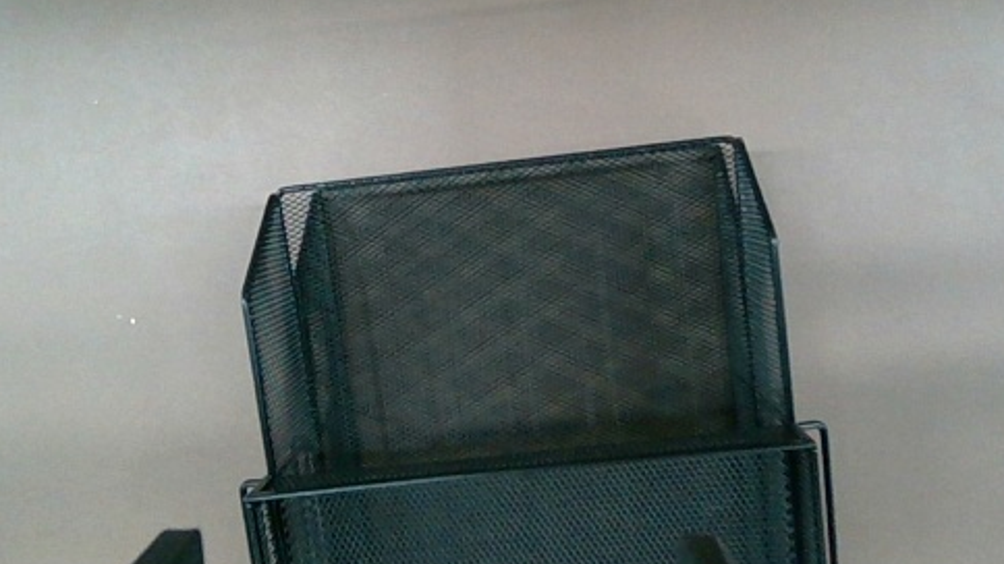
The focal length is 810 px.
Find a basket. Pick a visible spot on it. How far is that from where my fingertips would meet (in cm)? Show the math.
Where the fingertips would meet: at (448, 554), depth ≈ 16.4 cm
Basket: at (521, 361), depth ≈ 48.9 cm
Ahead = object depth − fingertip depth = 48.9 − 16.4 = 32.5 cm
Right of the fingertips ≈ 2.3 cm
Down from the fingertips ≈ 0.1 cm
Straight-line distance = √(ahead² + right² + down²) = √(32.5² + 2.3² + 0.1²) = 32.6 cm
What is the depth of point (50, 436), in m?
0.515
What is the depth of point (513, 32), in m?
0.475
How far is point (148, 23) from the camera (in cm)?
48.8
